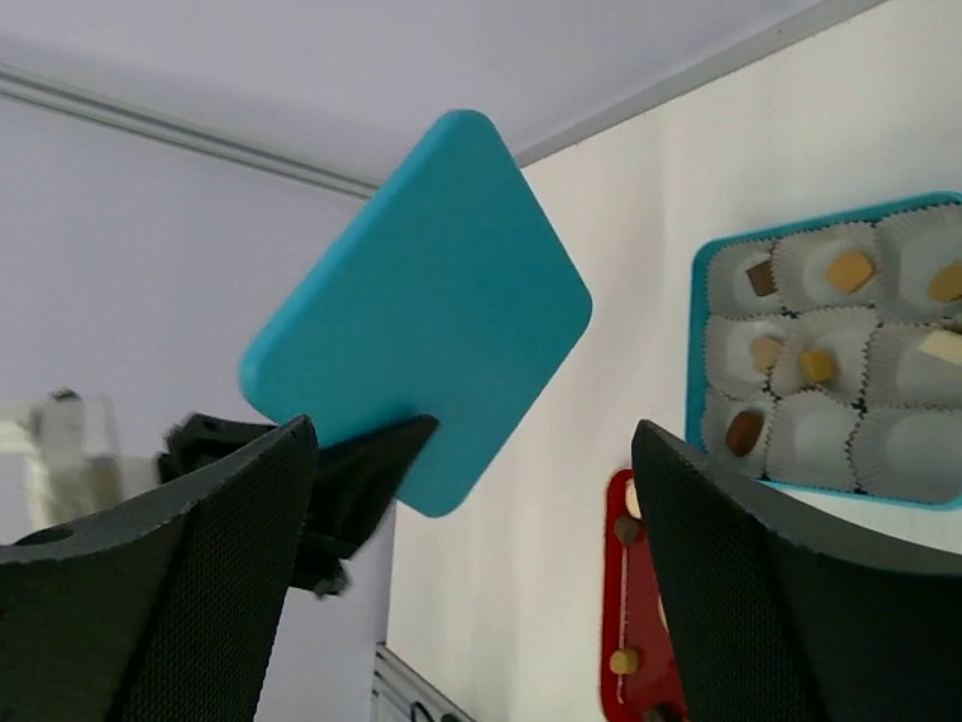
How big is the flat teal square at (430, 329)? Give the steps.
Physical size ≈ 16.9 cm
Endpoints: (342, 440), (535, 199)
Size in pixels = √((535 - 342)² + (440 - 199)²) = 309 px
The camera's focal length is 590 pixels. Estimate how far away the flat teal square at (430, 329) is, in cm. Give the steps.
Distance = focal length × physical size / size in pixels = 590 × 16.9 / 309 = 32.3 cm
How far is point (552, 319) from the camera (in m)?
0.376
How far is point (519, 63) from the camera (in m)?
0.580
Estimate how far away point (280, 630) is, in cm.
86.1
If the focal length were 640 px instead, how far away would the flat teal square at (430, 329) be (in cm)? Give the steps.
Distance = focal length × physical size / size in pixels = 640 × 16.9 / 309 = 35.0 cm
